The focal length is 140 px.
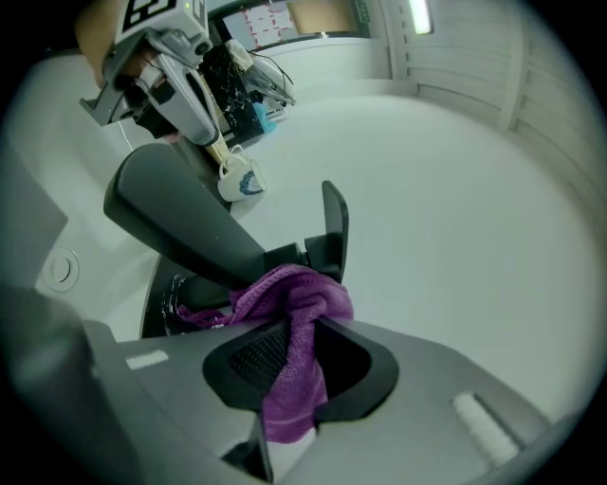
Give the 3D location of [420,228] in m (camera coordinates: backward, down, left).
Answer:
(-0.173, -0.020, -0.167)

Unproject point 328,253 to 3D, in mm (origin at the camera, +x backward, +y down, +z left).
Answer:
(-109, 8, -18)

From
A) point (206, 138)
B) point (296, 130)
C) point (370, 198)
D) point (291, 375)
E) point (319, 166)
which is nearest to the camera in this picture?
point (291, 375)

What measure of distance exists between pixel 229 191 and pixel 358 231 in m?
0.275

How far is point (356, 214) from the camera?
217 mm

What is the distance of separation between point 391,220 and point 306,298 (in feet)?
0.573

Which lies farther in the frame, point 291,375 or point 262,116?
point 262,116

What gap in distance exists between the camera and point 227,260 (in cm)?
7.2

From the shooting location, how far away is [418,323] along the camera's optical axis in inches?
4.48

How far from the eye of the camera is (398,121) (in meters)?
0.463

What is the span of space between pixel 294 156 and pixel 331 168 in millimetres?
160

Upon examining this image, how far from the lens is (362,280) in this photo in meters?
0.158

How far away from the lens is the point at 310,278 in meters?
0.109

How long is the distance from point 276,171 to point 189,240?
1.244 ft

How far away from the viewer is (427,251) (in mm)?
153

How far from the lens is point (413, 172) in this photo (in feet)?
0.807

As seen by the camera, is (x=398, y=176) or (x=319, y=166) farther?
(x=319, y=166)

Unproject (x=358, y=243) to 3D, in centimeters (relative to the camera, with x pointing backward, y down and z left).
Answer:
(-18.7, 0.2, -7.3)

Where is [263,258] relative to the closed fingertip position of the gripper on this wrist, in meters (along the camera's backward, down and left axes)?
(-0.015, -0.039, 0.029)

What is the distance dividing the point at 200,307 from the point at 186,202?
118mm

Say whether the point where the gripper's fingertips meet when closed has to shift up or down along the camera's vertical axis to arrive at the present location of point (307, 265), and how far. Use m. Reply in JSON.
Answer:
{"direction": "up", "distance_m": 0.035}

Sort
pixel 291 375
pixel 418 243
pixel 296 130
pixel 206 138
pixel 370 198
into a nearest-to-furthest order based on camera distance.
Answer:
1. pixel 291 375
2. pixel 206 138
3. pixel 418 243
4. pixel 370 198
5. pixel 296 130

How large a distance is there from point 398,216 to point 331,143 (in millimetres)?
361

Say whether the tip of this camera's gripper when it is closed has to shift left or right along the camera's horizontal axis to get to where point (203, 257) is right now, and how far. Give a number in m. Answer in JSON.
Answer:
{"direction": "left", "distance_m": 0.038}

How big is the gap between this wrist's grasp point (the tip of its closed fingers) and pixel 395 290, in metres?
0.114

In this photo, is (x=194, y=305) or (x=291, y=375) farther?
(x=194, y=305)

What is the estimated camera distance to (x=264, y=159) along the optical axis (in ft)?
1.502
